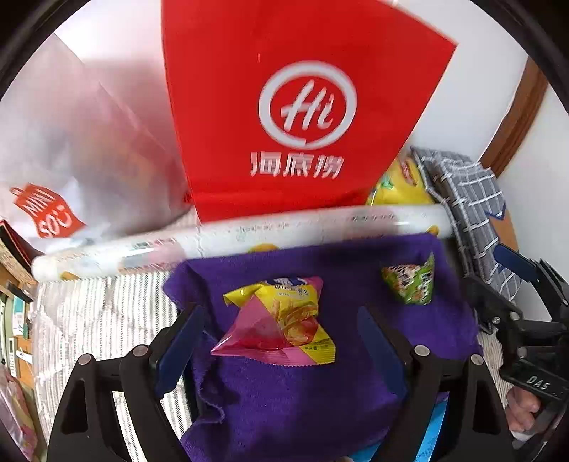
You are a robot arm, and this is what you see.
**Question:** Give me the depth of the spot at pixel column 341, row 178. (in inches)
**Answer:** About 9.0 in

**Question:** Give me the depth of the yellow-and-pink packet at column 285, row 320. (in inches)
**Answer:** About 6.2 in

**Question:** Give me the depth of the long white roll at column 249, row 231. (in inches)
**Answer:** About 8.1 in

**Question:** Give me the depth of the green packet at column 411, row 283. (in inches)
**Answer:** About 8.0 in

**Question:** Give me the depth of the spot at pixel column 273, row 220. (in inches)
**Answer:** About 8.5 in

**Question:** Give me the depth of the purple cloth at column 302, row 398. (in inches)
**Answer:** About 6.6 in

